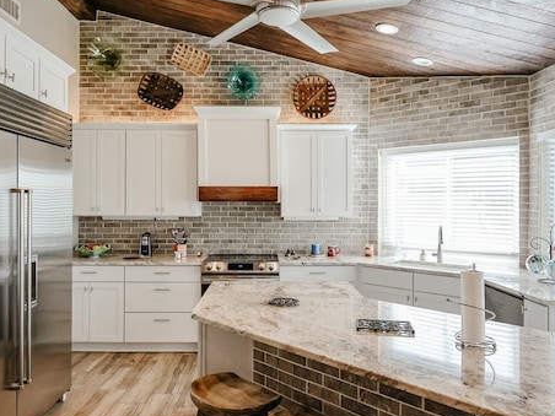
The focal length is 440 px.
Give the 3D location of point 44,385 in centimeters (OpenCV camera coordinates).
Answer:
(-148, 113, 275)

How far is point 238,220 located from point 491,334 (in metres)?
3.36

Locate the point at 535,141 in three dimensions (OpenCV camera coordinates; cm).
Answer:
(233, -60, 401)

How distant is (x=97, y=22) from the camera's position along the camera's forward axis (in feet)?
16.1

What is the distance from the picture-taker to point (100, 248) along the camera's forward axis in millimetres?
4599

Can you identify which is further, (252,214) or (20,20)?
(252,214)

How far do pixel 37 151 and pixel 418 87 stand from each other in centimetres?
365

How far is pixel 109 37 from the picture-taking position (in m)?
4.91

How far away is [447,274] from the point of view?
12.5 feet

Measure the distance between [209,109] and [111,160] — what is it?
3.79 feet

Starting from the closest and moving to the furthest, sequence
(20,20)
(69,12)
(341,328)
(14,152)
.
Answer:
(341,328) < (14,152) < (20,20) < (69,12)

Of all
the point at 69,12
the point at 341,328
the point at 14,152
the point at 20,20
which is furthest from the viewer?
the point at 69,12

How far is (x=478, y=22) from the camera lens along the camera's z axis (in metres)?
3.16

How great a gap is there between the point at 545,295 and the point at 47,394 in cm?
332

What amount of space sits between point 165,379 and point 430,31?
3.49 meters

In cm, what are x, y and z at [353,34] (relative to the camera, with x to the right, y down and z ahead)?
(65, -150, 383)

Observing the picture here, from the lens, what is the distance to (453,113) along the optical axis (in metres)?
4.43

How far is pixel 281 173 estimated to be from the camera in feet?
15.3

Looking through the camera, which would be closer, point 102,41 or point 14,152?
point 14,152

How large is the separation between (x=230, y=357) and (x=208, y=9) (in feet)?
10.4

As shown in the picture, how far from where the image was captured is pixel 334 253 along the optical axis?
4.77 m

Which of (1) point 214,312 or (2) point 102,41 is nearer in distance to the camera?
(1) point 214,312

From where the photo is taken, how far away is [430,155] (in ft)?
15.2
